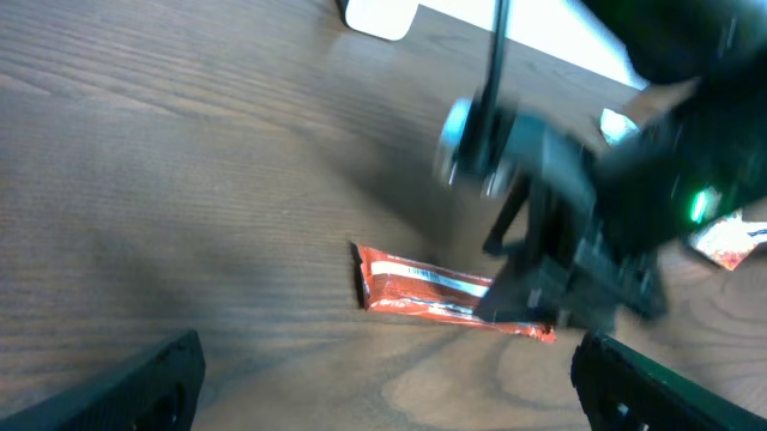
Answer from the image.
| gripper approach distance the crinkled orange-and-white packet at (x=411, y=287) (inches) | 6.6 |
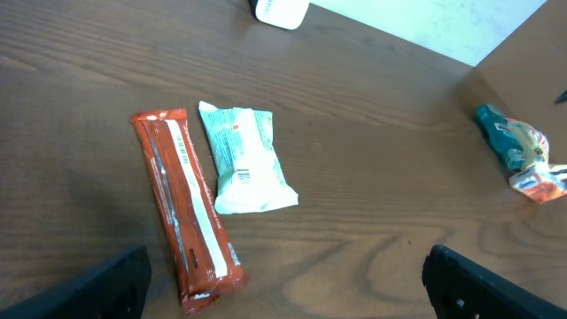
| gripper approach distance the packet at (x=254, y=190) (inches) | 5.6 |
